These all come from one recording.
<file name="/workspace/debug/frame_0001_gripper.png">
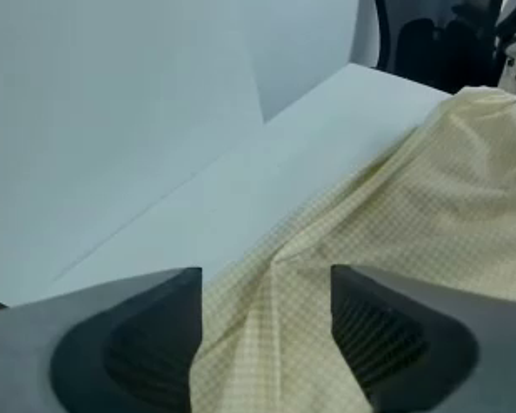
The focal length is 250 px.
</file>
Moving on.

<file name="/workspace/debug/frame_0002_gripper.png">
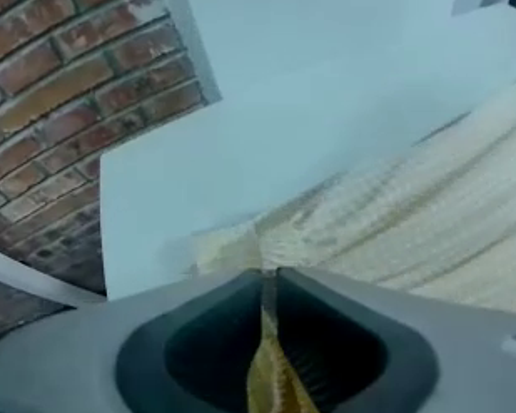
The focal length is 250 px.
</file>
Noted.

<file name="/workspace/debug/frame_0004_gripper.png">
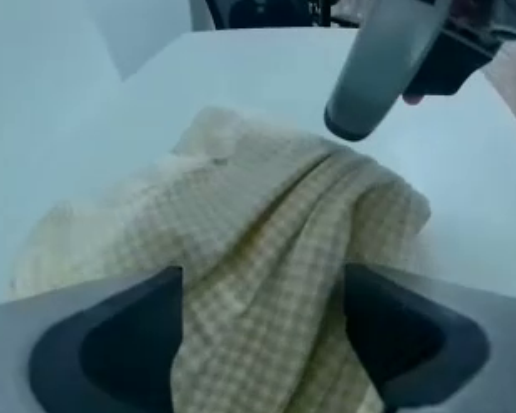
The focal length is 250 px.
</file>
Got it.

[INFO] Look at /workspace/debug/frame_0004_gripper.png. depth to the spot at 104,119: 33 centimetres.
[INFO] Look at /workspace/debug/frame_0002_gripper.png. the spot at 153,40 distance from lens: 33 centimetres.
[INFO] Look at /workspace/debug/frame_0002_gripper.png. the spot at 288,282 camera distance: 10 centimetres.
